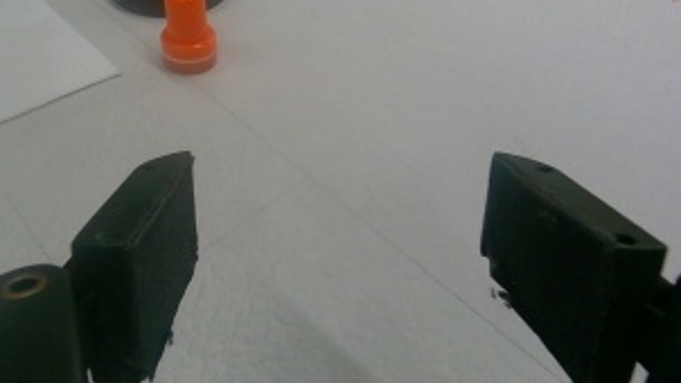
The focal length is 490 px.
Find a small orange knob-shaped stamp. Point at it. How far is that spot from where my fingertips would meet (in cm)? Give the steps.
Where the fingertips would meet: at (335, 187), depth ~ 11.2 cm
Small orange knob-shaped stamp: at (190, 39), depth ~ 22.5 cm
Ahead = object depth - fingertip depth = 22.5 - 11.2 = 11.3 cm
Right of the fingertips ~ -5.7 cm
Down from the fingertips ~ -6.1 cm
Distance = sqrt(ahead**2 + right**2 + down**2) = sqrt(11.3**2 + (-5.7)**2 + (-6.1)**2) = 14.0 cm
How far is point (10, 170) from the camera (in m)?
0.19
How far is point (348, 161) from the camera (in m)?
0.20
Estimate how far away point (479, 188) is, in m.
0.20
